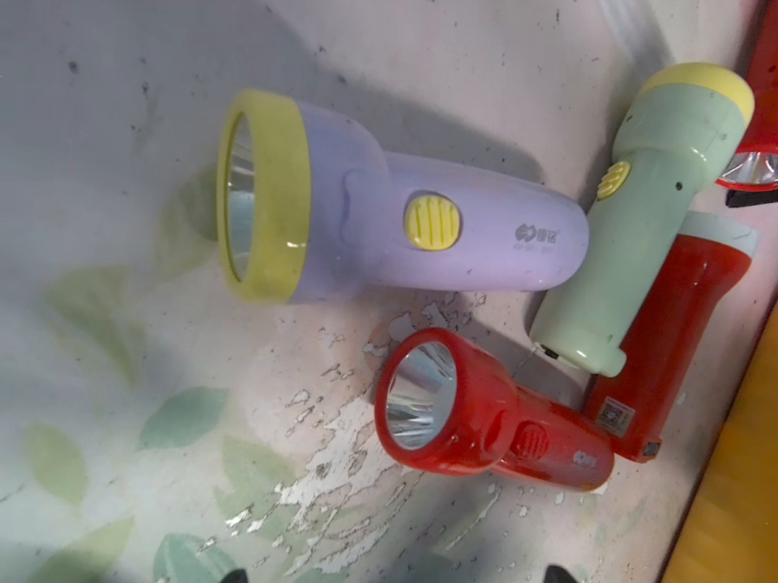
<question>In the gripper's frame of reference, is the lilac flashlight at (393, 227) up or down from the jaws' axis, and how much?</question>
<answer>It's 6 centimetres up.</answer>
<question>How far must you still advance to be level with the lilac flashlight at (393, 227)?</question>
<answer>Around 4 centimetres forward.</answer>
